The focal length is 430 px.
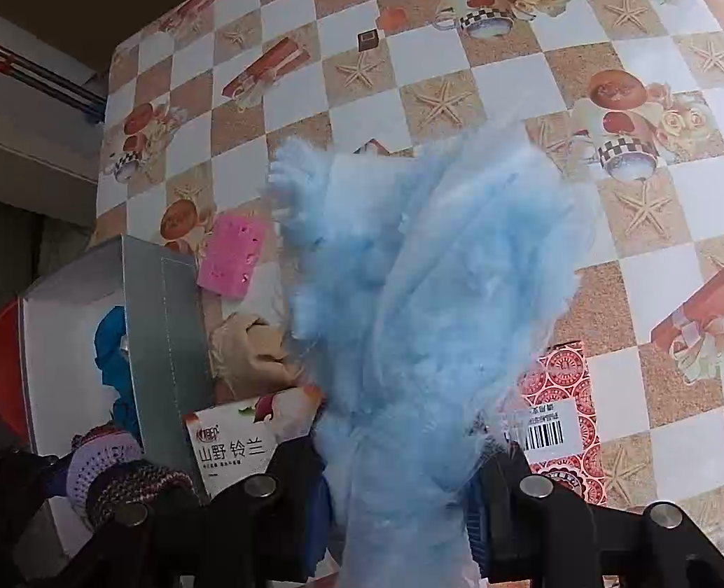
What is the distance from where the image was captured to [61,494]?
0.17m

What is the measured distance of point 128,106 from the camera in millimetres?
473

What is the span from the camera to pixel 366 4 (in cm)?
37.2

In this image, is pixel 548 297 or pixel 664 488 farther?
pixel 664 488

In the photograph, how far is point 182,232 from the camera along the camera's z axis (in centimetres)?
41.1

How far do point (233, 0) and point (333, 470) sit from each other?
0.55 metres

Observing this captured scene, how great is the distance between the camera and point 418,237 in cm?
9.6

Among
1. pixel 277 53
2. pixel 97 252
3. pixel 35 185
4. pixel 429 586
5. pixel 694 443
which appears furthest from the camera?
pixel 35 185

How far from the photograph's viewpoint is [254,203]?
383 millimetres

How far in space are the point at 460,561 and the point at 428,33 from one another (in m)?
0.40

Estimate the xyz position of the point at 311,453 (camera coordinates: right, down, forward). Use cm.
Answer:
(-1.2, 3.7, 9.6)

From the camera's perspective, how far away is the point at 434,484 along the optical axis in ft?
0.29

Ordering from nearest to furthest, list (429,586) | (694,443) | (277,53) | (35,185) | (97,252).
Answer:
(429,586), (694,443), (97,252), (277,53), (35,185)

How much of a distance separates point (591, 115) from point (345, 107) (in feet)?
0.70

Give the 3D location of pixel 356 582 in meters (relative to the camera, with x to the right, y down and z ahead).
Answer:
(-0.003, 0.069, 0.087)

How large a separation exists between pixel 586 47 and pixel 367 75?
0.20 m

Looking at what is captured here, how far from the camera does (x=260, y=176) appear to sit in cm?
38.4

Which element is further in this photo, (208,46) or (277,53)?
(208,46)

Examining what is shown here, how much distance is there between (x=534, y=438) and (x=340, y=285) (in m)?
0.10

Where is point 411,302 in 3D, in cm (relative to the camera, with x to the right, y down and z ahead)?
(1.1, 0.2, 9.2)

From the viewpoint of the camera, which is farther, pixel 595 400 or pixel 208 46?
pixel 208 46

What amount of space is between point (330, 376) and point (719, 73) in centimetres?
41.3

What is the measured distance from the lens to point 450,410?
0.09 metres
